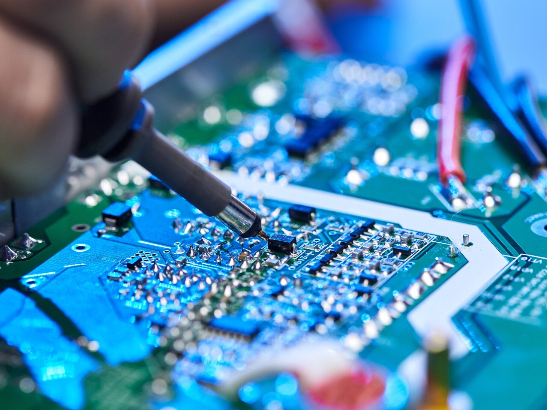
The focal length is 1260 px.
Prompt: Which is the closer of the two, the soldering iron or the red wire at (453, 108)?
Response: soldering iron

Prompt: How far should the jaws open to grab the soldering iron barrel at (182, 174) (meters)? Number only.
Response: 0.006

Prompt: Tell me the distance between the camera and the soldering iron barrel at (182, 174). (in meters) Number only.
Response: 0.218

